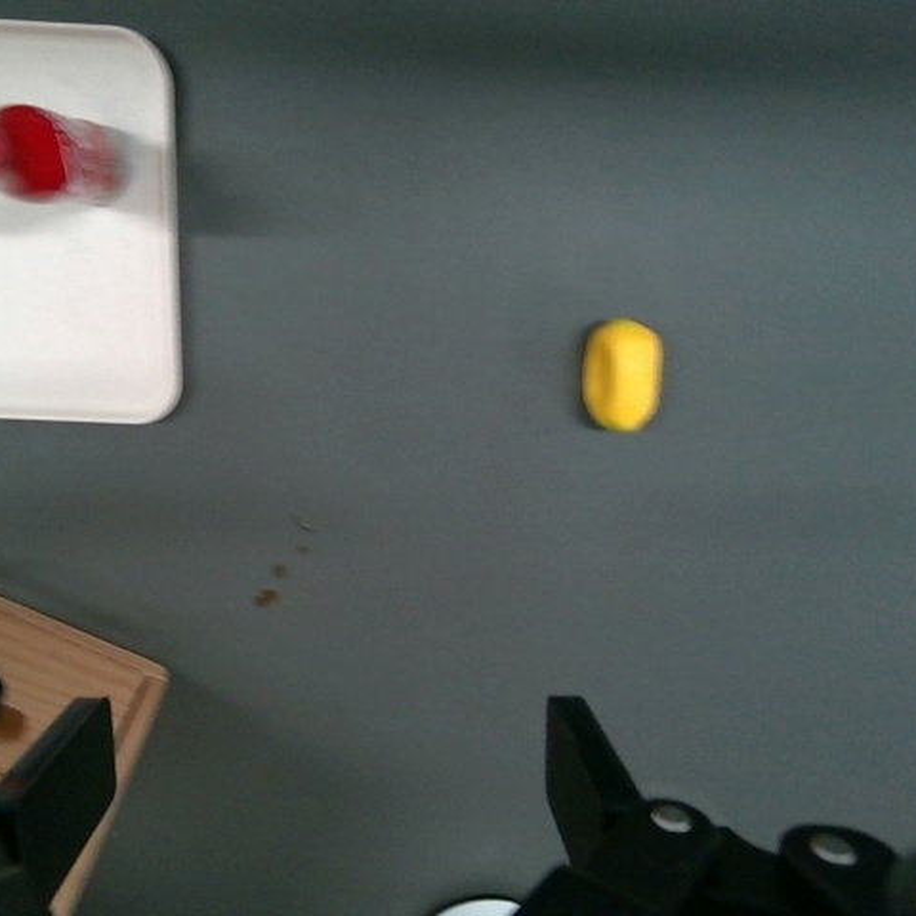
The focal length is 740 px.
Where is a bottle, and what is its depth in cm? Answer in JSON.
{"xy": [39, 153], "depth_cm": 38.2}
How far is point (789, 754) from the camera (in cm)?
68.0
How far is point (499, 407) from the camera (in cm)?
56.6
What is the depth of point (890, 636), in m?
0.641
